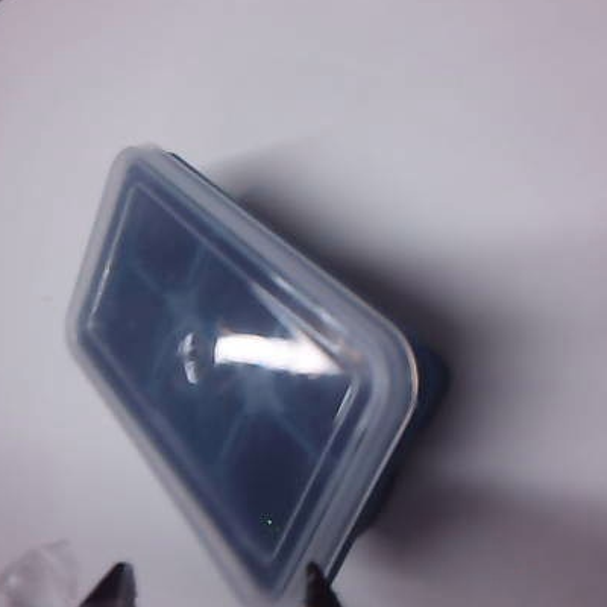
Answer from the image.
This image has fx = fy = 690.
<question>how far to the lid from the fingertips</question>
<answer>I'd put it at 73 mm.</answer>
